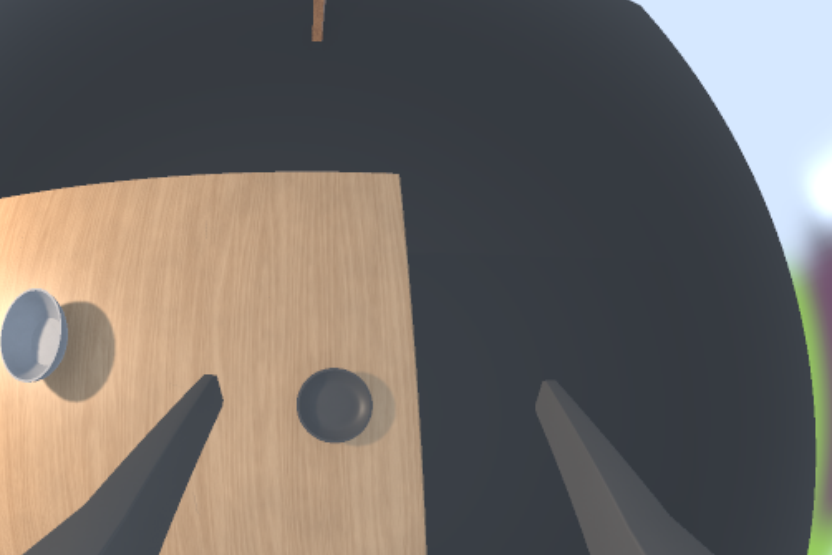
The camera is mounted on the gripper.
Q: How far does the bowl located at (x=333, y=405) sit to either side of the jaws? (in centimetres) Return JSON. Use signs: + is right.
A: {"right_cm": -5.1}
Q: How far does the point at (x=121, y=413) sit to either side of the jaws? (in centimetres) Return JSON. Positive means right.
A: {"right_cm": -30.0}
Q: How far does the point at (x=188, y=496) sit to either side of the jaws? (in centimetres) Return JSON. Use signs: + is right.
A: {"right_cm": -21.1}
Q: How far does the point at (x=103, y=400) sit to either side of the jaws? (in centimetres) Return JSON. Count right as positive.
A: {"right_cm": -32.8}
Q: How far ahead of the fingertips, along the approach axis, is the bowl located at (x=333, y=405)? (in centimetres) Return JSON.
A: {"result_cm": 22.4}
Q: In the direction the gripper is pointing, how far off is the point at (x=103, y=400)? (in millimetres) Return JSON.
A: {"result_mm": 182}
